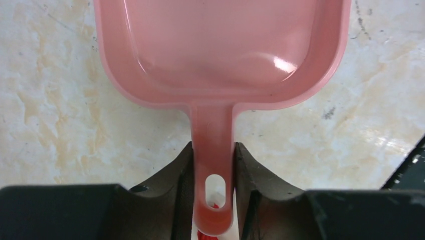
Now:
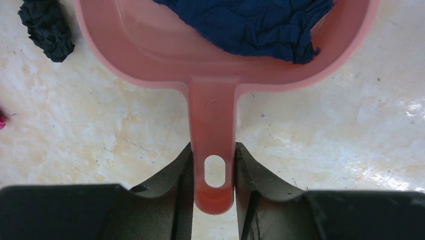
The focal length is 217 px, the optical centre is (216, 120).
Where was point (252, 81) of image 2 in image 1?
moved
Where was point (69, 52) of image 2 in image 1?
out of view
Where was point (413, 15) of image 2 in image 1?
out of view
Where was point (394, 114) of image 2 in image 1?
out of view
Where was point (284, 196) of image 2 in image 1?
on the gripper
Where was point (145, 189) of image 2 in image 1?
on the gripper
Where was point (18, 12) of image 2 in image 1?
out of view
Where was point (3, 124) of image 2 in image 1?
out of view
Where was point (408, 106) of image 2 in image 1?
out of view
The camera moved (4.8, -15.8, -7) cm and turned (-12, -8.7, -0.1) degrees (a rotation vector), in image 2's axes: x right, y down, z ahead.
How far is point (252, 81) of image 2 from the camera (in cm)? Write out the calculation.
Same point in image 1: it moved, so can't triangulate
Estimated depth: about 11.0 cm
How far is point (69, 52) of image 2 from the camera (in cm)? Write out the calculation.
Same point in image 1: out of view, so can't triangulate
Estimated depth: about 14.5 cm
